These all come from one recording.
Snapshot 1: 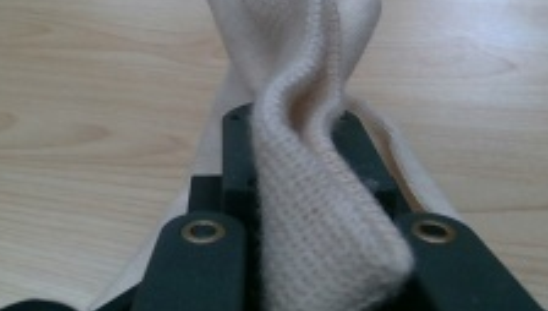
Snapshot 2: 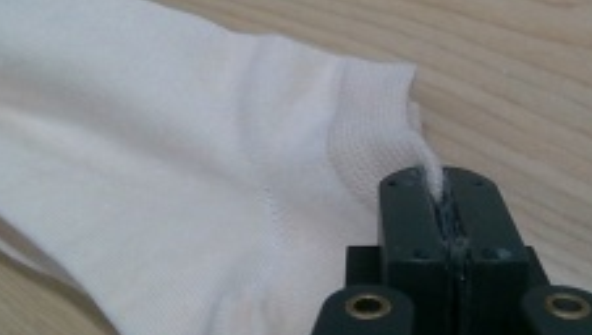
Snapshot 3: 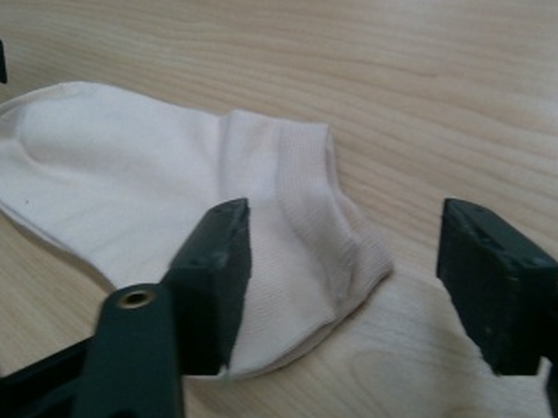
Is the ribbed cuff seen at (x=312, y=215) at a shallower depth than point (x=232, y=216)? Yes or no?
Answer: no
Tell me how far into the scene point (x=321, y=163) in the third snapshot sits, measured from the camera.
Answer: About 13.1cm from the camera.
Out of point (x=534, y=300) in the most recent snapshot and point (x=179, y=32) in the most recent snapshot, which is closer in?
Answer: The closer one is point (x=534, y=300) in the most recent snapshot.
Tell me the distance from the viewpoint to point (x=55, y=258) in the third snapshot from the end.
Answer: Looks like 19.2cm.
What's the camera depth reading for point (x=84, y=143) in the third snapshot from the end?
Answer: Maybe 22.4cm.
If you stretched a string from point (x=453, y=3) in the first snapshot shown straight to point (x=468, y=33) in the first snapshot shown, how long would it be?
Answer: The distance is about 2.1cm.
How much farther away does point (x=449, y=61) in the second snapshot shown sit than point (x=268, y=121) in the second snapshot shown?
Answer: Point (x=449, y=61) in the second snapshot shown is 2.6cm farther back.
